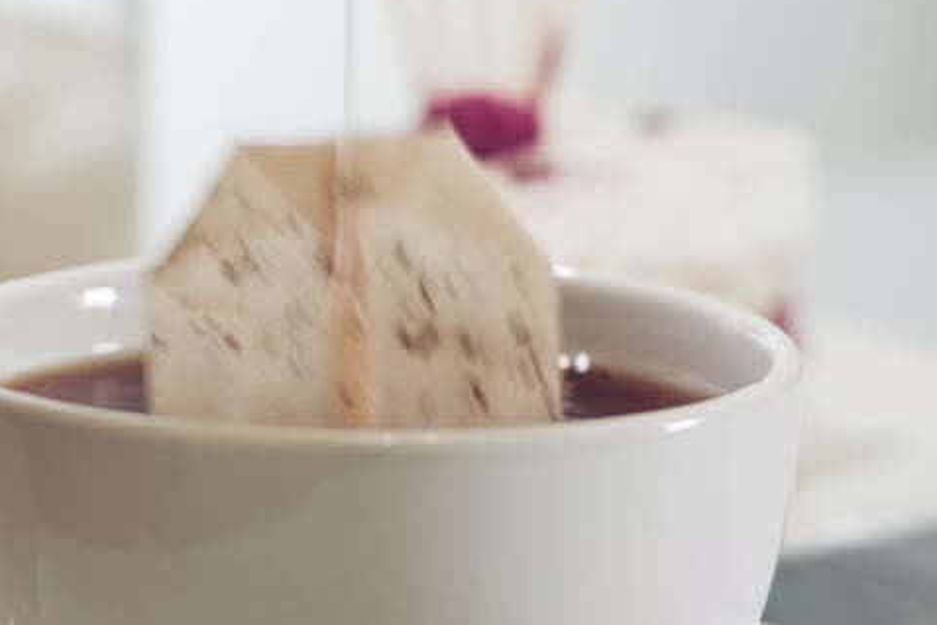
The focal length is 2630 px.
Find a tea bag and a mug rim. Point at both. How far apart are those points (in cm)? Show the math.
Tea bag: at (354, 295), depth ≈ 28.0 cm
Mug rim: at (384, 441), depth ≈ 25.6 cm
Gap in the image plane ≈ 1.4 cm
Depth gap = 28.0 - 25.6 = 2.4 cm
Distance = √(gap in the image plane² + depth gap²) = √(1.4² + 2.4²) = 2.8 cm
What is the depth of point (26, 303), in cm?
31.3
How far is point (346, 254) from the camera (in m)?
0.281
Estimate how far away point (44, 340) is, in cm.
31.7
